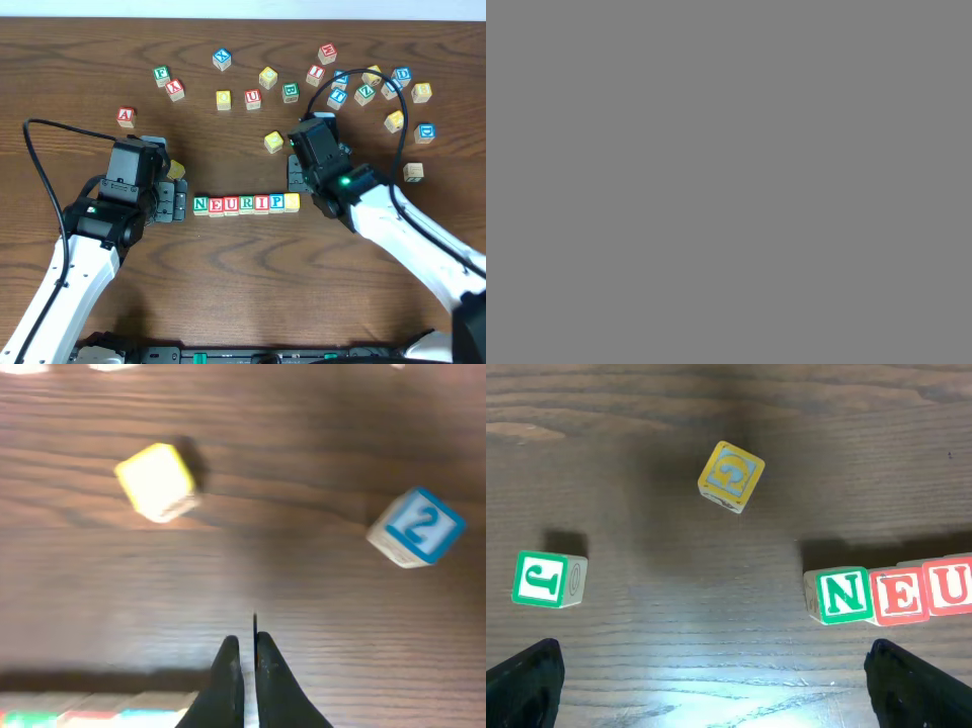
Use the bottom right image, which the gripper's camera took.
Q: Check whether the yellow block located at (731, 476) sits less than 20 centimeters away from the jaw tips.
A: yes
